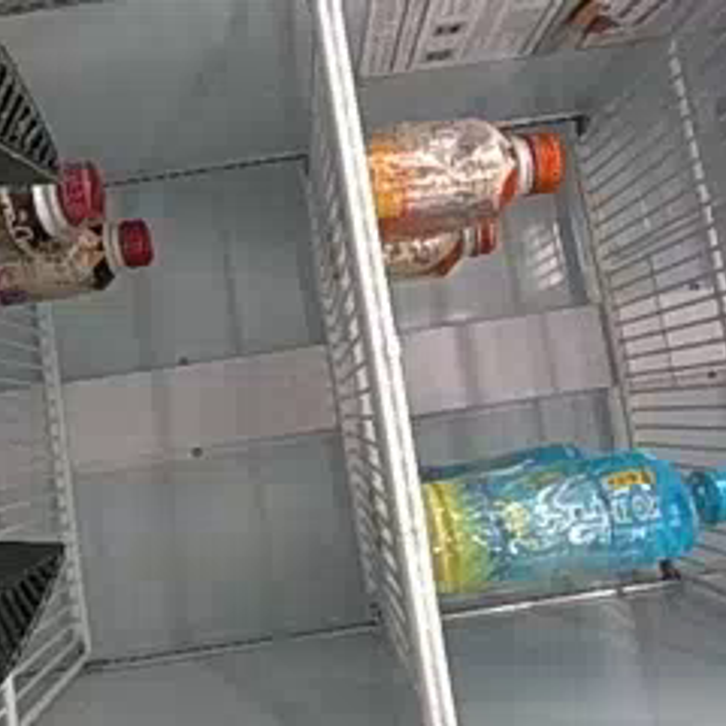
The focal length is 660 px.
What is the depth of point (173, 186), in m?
0.68
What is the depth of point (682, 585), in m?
0.60
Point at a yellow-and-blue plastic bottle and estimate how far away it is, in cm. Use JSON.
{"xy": [561, 512], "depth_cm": 36.2}
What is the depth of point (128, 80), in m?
0.48
